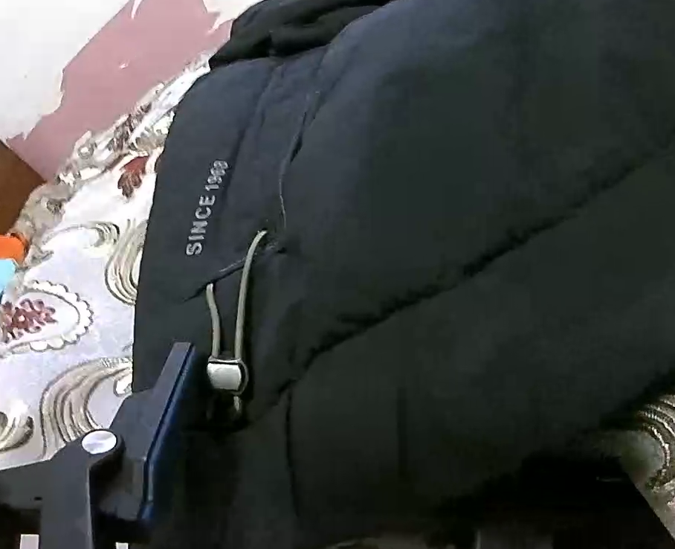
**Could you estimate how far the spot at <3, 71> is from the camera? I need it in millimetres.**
1139 mm

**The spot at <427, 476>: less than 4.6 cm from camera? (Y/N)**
N

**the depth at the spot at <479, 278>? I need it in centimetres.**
8.0 cm

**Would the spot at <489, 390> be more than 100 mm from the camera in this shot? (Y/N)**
N

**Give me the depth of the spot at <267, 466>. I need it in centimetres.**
9.6 cm

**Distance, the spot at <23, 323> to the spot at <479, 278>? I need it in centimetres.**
22.1 cm

